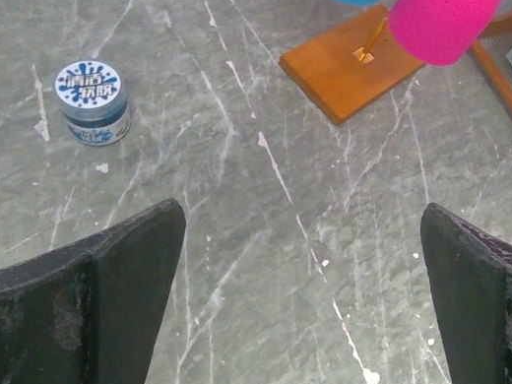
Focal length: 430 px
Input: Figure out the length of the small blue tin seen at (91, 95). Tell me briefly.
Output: That's around 0.086 m.
